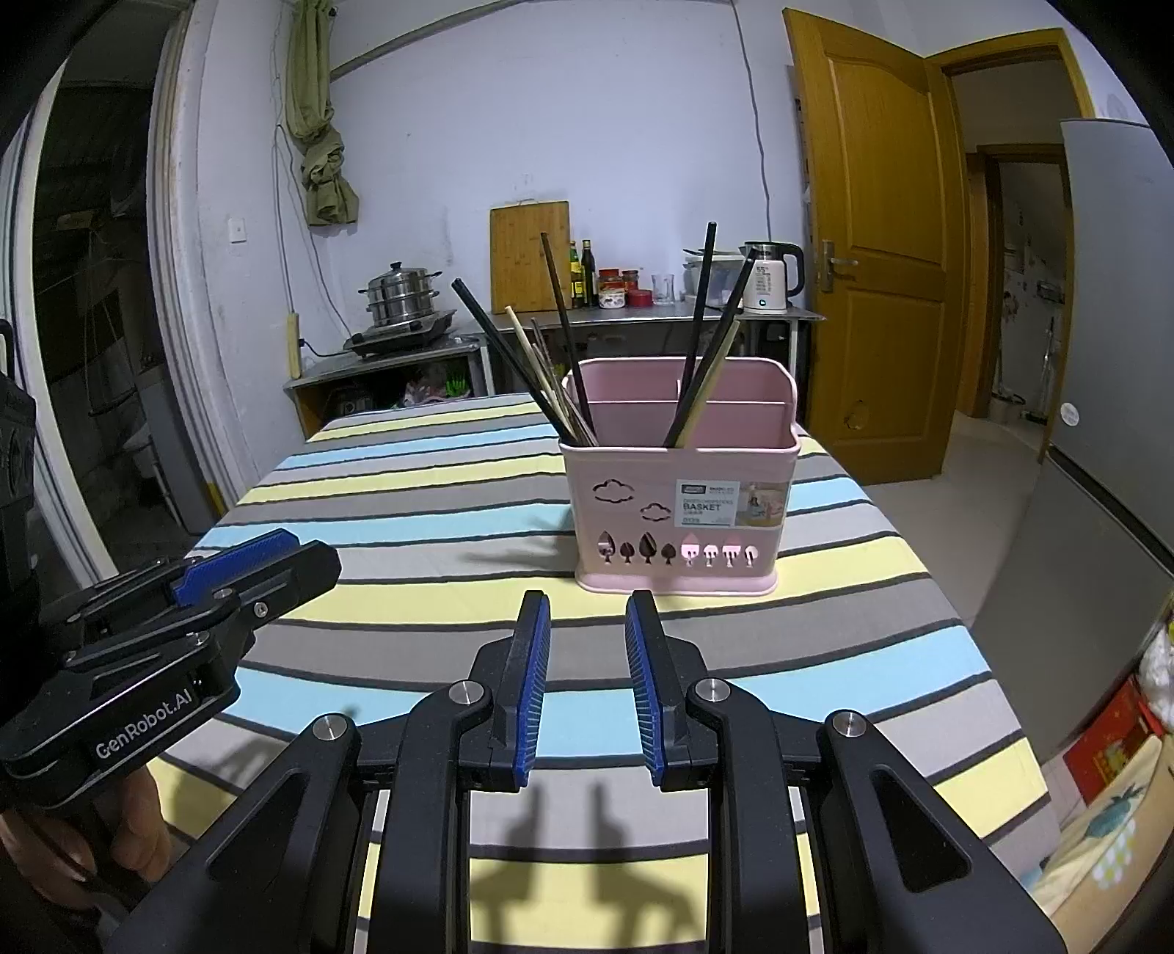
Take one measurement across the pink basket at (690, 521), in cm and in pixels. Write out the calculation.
True size: about 13.4 cm
Opposite edges: (567, 475), (791, 477)
Size in pixels = sqrt((791 - 567)^2 + (477 - 475)^2) = 224 px
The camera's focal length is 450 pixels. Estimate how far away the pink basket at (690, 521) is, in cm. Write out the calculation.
Depth = focal length * true size / size in pixels = 450 * 13.4 / 224 = 26.9 cm
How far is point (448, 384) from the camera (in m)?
1.374
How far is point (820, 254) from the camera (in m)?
1.201
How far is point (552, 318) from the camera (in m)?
1.395
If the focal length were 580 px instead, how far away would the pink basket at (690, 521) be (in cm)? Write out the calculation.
Depth = focal length * true size / size in pixels = 580 * 13.4 / 224 = 34.7 cm
